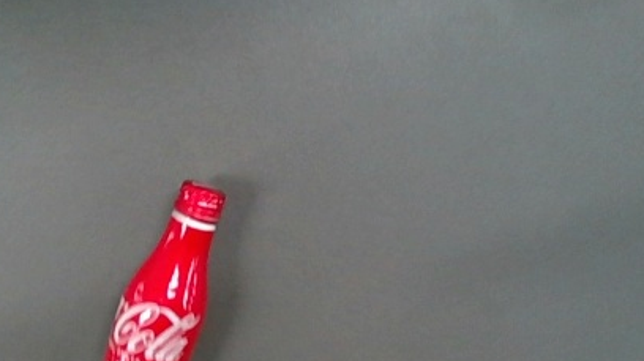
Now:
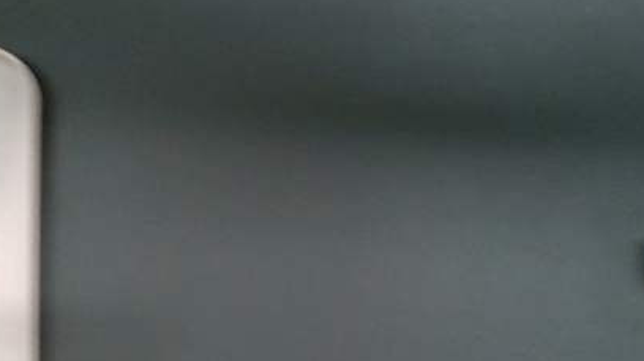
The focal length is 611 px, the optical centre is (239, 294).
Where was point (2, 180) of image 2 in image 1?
out of view
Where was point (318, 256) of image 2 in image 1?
[162, 90]
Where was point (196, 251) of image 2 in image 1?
[28, 146]
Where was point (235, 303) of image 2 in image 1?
[98, 185]
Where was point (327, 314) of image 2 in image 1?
[204, 153]
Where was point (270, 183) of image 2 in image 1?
[70, 29]
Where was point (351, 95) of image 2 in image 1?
out of view
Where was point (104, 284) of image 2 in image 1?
out of view
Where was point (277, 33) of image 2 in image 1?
out of view
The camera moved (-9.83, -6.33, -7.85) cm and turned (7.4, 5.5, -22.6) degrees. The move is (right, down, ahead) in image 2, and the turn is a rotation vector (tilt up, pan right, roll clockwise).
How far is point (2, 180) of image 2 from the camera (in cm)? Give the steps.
Match in image 1: out of view, so can't triangulate
Depth by eye ≈ 45.2 cm
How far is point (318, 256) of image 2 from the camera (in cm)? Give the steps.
Match in image 1: (162, 90)
Lens distortion: small
With the camera's turn undone = (162, 90) rotated by (-7.4, -5.5, 22.6) degrees = (175, 146)
Parallax in x = 175 - 318 = -143 px
Pixels from centre = 175 - 239 = -64 px
Depth = (focal length · move right - pixels from centre · move ahead) / parallax = (611 · (-9.83) - (-64) · (-7.85)) / (-143) = (-6006.13 - 502.4) / (-143) = -6508.53 / (-143) = 45.5 cm
